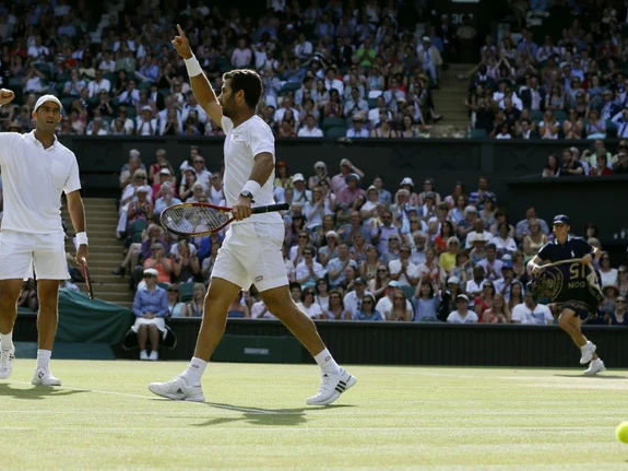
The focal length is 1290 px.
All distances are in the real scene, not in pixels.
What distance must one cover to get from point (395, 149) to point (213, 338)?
1916 cm

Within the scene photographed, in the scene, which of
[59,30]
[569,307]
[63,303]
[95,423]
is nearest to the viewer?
[95,423]

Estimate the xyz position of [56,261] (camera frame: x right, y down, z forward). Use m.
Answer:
(-2.12, 0.22, 10.62)

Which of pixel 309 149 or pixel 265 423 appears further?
pixel 309 149

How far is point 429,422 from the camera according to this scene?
24.5ft

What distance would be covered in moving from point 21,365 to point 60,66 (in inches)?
648

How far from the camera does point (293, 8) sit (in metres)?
35.6

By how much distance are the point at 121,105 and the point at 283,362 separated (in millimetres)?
10605

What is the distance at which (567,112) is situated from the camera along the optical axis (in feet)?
96.0

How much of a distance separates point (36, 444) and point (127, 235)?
20.0 m

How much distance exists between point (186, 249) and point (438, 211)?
198 inches

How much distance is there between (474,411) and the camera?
8.46 metres

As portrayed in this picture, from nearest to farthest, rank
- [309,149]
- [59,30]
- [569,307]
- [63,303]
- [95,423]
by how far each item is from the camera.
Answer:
[95,423] < [569,307] < [63,303] < [309,149] < [59,30]

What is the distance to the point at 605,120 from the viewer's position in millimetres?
28602

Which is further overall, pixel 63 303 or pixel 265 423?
pixel 63 303

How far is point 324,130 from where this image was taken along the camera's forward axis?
28.4 m

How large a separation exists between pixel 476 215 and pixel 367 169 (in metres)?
3.16

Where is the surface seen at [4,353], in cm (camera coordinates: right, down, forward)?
(-260, 99, 1086)

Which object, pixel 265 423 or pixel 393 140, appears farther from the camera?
pixel 393 140

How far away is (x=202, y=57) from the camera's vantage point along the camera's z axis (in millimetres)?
31811

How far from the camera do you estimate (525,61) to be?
104 feet

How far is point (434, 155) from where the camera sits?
27927mm

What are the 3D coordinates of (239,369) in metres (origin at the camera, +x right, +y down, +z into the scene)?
(-0.94, 1.69, 16.27)
